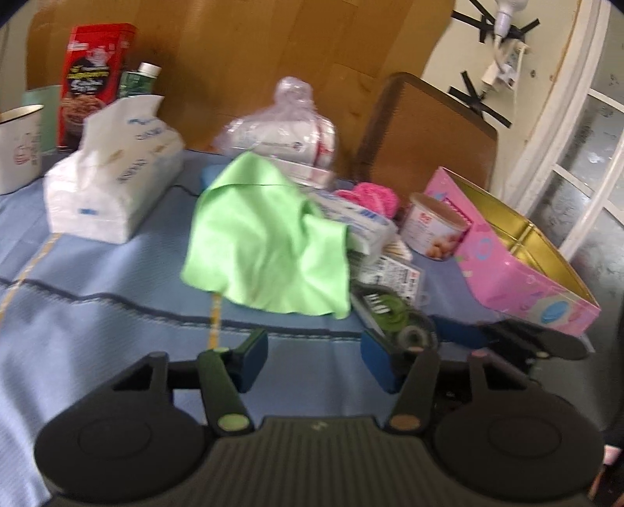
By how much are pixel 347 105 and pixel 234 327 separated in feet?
1.51

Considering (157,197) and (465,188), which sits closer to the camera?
(157,197)

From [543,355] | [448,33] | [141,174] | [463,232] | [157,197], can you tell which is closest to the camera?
[543,355]

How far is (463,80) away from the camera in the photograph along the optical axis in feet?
1.54

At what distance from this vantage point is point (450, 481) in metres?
0.04

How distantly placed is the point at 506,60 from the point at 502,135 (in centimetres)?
22.6

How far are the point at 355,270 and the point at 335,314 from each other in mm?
42

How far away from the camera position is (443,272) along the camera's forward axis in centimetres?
32.8

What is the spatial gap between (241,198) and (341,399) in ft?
0.49

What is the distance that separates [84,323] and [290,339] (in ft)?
0.44

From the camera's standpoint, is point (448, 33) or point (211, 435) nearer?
point (211, 435)

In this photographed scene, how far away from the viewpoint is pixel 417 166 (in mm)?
527

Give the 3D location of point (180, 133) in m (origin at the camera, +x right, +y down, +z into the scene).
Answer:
(-0.241, -0.233, 0.423)

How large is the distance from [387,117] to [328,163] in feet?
0.52

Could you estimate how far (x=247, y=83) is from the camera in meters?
0.41

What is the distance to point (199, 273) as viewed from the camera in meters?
0.19

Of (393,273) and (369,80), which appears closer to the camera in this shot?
(393,273)

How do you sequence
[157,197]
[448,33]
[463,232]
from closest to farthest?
[157,197]
[463,232]
[448,33]

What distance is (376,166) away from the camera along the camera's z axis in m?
0.51

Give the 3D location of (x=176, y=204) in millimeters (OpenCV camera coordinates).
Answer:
(-137, -60, 250)

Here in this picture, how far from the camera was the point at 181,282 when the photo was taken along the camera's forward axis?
186mm

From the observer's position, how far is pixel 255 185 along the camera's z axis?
0.20 m

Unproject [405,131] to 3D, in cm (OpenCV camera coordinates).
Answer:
(16.2, -25.5, 48.6)
